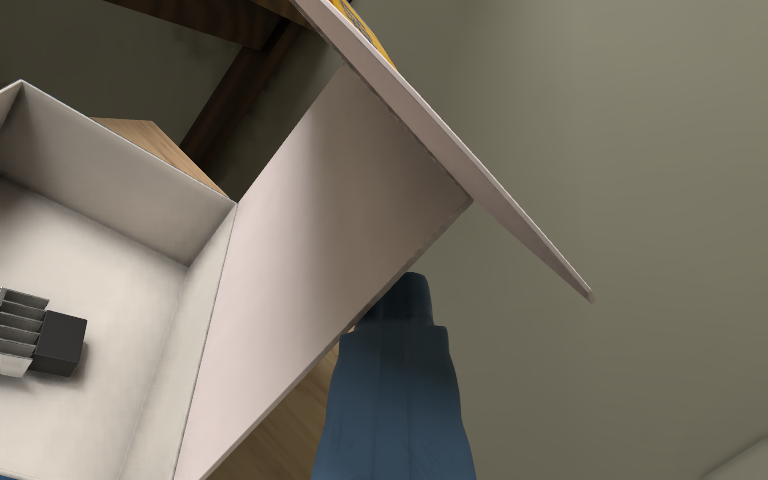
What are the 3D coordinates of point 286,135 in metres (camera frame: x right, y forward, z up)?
(-0.164, 0.848, 0.176)

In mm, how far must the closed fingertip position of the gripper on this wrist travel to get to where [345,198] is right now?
43

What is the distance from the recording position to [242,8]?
0.664 meters

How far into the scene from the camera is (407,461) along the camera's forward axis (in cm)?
8.6

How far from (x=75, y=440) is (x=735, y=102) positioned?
0.772 meters

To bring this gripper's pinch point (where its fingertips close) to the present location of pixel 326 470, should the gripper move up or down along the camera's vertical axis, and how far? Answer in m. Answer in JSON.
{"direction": "down", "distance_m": 0.020}

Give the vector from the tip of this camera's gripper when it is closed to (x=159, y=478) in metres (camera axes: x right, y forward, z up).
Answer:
(-0.088, 0.021, -0.070)

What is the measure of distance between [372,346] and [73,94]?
3.552ft

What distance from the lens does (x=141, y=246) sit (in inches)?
14.25

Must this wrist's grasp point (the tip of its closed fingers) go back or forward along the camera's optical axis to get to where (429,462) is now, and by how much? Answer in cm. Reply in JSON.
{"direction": "back", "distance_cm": 8.4}

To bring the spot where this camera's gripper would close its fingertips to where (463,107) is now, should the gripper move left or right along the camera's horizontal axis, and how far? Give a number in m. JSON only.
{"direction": "right", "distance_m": 0.115}

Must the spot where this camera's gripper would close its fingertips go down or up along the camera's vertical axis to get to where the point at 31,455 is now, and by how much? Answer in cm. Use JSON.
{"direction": "down", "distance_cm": 7.5}

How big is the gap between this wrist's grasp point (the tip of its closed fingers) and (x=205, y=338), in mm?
120

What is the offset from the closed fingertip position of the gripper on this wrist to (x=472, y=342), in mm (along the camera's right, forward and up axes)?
(139, 645, -147)

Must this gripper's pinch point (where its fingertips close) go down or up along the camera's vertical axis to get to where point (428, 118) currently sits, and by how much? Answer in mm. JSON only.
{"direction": "up", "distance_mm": 34}

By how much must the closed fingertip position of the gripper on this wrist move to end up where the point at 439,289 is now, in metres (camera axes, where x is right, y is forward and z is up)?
(0.086, 0.646, -0.061)

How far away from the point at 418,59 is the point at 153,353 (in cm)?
60.1

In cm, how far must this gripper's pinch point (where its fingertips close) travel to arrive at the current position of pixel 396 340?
4.4

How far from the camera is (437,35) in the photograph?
744mm

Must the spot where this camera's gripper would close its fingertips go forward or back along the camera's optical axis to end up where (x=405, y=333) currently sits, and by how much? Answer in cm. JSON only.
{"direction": "back", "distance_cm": 4.2}
